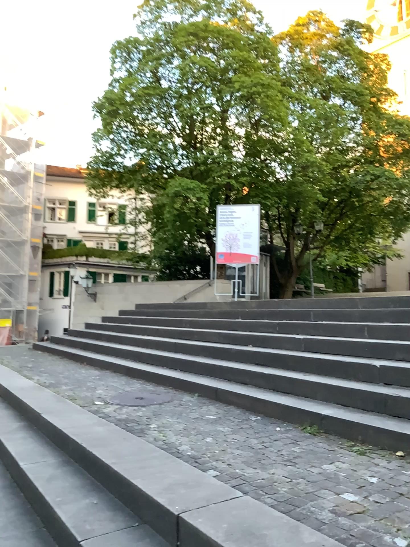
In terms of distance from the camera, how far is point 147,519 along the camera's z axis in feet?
6.58

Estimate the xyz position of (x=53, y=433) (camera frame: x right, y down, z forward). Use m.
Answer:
(-1.17, 1.29, 3.52)

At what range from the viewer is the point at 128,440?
2861mm

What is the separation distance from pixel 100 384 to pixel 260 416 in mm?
2009

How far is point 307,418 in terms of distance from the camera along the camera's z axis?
10.9ft

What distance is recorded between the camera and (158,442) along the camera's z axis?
2910mm

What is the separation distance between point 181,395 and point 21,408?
4.97 ft

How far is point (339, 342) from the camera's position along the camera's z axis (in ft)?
14.5

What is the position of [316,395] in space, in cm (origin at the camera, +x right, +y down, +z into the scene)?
(88, 100, 358)

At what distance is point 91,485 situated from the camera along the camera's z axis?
2531 millimetres

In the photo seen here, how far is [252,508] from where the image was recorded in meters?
1.89

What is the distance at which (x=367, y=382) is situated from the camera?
354cm

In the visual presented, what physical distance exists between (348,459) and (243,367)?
227 centimetres

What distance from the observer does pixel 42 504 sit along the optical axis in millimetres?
2453

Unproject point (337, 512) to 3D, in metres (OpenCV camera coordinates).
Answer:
(0.55, 1.01, 1.88)
